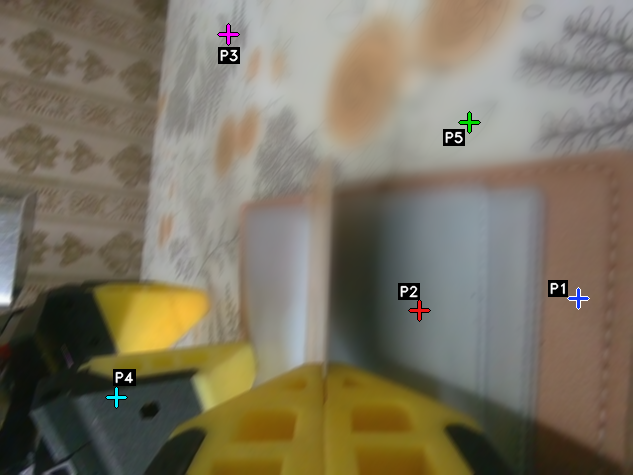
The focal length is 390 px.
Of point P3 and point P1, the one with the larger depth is point P3.
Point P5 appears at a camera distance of 4 inches.
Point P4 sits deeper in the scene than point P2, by 1 inch.
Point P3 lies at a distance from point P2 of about 10 inches.
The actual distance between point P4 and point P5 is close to 5 inches.
